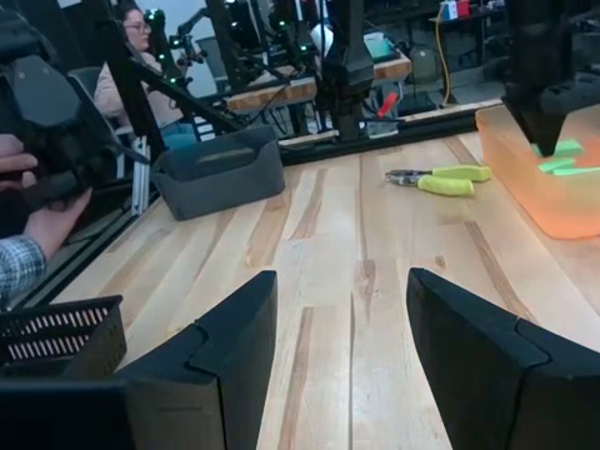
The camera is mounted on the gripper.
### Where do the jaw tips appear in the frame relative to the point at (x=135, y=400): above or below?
The jaw tips appear above the point at (x=135, y=400) in the frame.

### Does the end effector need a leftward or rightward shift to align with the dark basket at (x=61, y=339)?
Relative to the gripper, the dark basket at (x=61, y=339) is on the left.

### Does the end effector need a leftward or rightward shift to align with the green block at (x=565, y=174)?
Relative to the gripper, the green block at (x=565, y=174) is on the right.

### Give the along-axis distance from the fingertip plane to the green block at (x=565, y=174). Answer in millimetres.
The forward distance from the fingertips along the tool axis to the green block at (x=565, y=174) is 236 millimetres.

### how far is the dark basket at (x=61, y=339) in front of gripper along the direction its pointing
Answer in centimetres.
For the fingertips to be even with the dark basket at (x=61, y=339), the arm must advance 21.1 centimetres.

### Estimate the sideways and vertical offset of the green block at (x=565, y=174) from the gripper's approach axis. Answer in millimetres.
To line the gripper up with the green block at (x=565, y=174) in its own frame, it should move 199 millimetres right and 23 millimetres down.

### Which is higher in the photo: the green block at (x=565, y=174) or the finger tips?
In the photo, the green block at (x=565, y=174) appears higher than the finger tips.

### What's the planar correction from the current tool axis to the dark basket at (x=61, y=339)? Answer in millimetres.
To center the dark basket at (x=61, y=339) on the tool axis, the gripper moves 239 millimetres left and 169 millimetres down.

